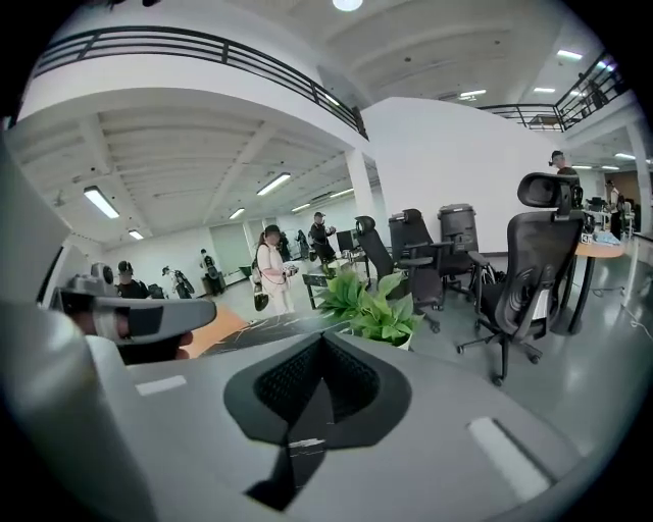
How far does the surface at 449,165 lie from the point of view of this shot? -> About 2.17 m.
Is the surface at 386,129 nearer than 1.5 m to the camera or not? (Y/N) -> N.
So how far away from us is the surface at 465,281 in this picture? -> About 1.74 m.
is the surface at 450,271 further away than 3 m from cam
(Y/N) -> N.
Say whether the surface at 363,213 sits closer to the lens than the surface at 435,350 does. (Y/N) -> N.
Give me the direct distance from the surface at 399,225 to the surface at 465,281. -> About 1.35 m.
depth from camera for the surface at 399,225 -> About 2.43 m.
